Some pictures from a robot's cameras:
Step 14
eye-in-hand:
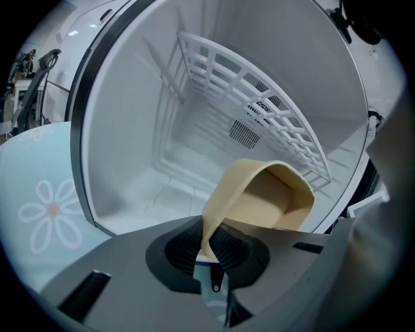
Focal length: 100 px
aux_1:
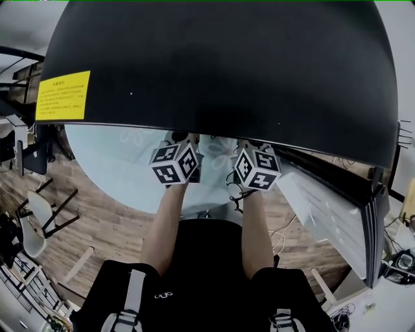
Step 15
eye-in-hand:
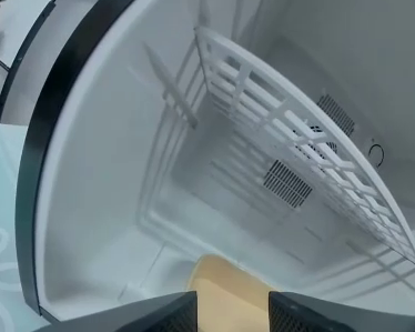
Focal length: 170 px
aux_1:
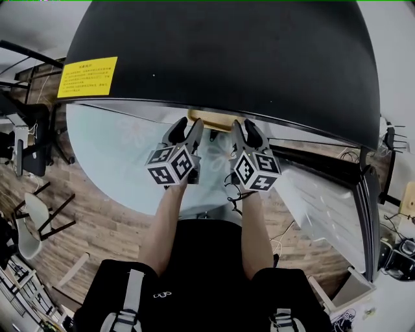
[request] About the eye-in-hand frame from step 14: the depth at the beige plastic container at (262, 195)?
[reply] 0.134 m
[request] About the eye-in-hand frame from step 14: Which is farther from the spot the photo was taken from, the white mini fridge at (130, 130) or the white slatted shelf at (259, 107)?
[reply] the white slatted shelf
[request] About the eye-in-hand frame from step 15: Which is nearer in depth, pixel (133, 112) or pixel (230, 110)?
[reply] pixel (133, 112)
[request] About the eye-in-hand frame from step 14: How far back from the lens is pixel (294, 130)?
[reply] 0.103 m
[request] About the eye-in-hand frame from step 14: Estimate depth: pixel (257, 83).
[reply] 0.191 m
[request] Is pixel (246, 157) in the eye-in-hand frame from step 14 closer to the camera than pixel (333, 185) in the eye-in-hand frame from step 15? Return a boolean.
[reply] false
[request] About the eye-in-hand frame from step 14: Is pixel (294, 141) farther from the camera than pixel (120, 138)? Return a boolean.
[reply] true
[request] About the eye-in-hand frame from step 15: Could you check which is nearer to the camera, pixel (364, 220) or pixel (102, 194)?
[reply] pixel (102, 194)
